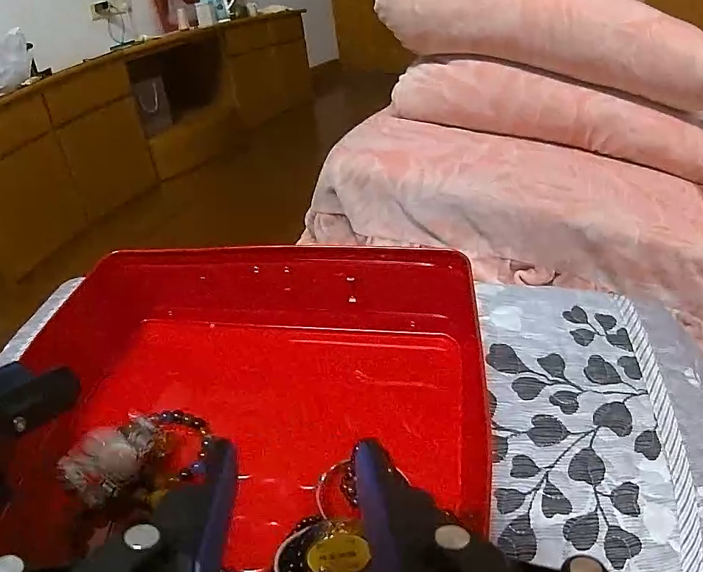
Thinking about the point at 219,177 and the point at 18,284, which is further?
the point at 219,177

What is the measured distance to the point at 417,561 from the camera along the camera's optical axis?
0.231 feet

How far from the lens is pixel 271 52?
2.240 meters

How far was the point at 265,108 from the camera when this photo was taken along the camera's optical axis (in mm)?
2303

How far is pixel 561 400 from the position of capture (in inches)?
9.76

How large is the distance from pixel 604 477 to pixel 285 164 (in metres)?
1.827

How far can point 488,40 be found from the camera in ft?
2.210

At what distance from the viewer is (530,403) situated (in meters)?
0.248

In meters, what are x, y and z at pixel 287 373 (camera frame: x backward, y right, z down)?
(-0.282, -0.040, 0.055)

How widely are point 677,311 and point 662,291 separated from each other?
1.67 inches

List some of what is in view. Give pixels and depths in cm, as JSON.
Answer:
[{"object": "round gold tag", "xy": [334, 552], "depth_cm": 16.5}, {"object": "desk", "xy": [589, 421], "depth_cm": 23.4}]

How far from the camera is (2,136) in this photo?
1.080 meters

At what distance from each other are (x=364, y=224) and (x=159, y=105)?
1443 millimetres

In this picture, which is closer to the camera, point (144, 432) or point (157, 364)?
point (144, 432)

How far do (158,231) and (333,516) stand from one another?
4.859ft

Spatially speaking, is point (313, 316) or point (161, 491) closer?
point (161, 491)

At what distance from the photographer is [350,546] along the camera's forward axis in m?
0.167

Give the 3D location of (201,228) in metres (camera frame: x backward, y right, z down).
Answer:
(-1.473, -0.503, -0.203)
